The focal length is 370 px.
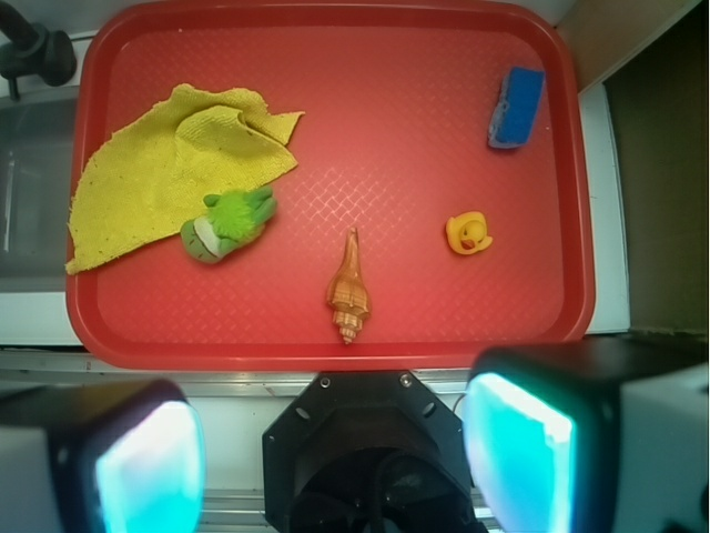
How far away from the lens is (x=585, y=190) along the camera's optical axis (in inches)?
11.11

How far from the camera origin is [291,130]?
0.284 meters

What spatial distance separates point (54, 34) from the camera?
274mm

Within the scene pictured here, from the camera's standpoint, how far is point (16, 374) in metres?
0.274

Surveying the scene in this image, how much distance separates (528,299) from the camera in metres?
0.287

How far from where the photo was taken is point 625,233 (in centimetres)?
29.7

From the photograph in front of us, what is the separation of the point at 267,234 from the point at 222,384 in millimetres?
119

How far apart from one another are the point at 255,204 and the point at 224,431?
172mm

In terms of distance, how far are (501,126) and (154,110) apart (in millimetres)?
267

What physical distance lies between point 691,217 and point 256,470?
0.371m

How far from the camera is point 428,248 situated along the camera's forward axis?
11.31 inches

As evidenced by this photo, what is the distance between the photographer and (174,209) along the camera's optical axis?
279mm

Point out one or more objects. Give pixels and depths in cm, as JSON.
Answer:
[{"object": "green animal", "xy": [227, 225], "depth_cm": 25.6}]

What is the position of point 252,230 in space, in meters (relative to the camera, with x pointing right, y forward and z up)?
(-0.061, 0.261, 0.030)

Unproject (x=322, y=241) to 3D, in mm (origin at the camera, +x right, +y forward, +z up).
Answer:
(-12, 285, 24)
